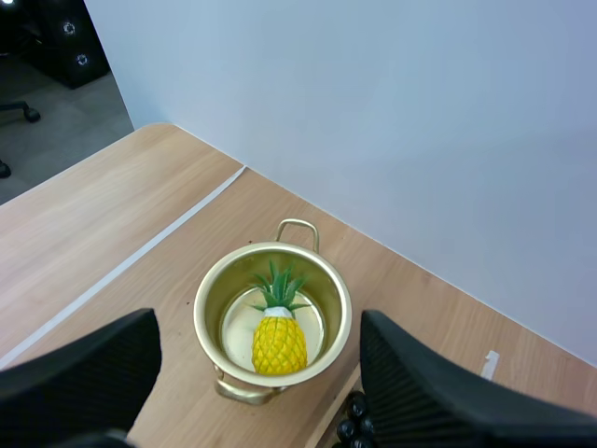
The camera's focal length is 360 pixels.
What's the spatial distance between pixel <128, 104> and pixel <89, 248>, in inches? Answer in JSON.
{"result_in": 14.5}
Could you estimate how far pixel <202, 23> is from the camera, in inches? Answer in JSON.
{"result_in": 18.5}
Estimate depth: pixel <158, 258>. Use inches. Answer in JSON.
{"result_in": 19.3}
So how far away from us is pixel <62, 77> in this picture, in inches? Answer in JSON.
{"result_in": 76.2}
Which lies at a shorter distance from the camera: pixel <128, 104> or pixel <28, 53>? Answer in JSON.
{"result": "pixel <128, 104>"}
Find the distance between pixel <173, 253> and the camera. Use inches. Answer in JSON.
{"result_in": 19.6}
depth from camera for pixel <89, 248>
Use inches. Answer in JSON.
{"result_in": 19.4}
